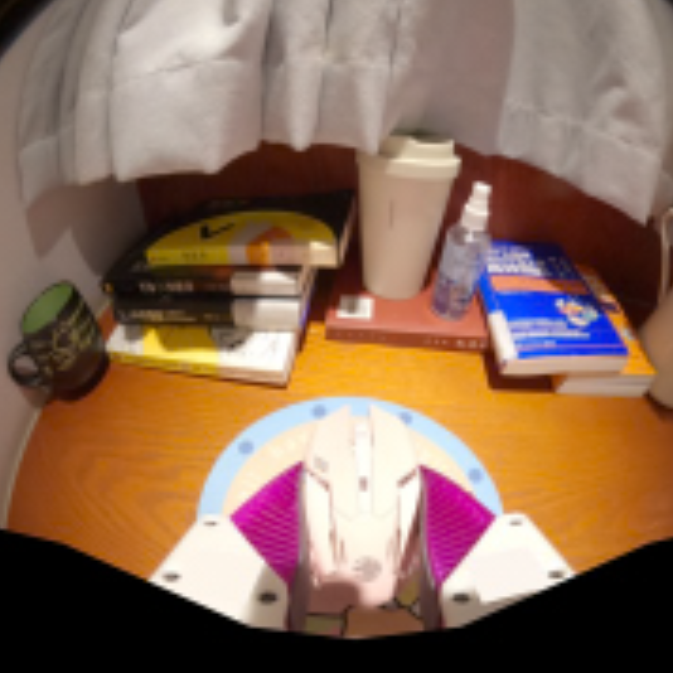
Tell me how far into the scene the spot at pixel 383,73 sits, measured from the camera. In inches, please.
about 6.1 in

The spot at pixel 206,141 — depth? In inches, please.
about 5.7 in

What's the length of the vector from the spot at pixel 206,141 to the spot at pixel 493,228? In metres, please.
about 0.359 m

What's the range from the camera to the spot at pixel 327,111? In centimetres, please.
about 17.8 cm

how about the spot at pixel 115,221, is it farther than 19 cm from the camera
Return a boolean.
true

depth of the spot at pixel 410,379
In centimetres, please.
about 29.1 cm

